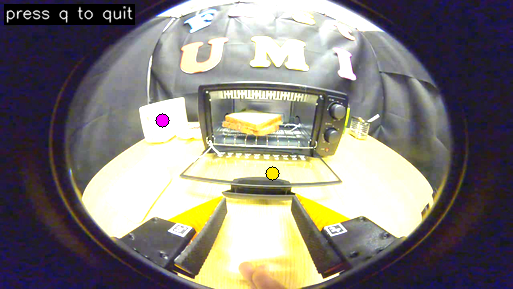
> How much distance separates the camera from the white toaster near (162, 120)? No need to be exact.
Approx. 0.33 m.
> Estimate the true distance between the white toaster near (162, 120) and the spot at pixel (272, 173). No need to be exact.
Approx. 0.39 m.
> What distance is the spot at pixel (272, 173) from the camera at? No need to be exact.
Approx. 0.25 m.
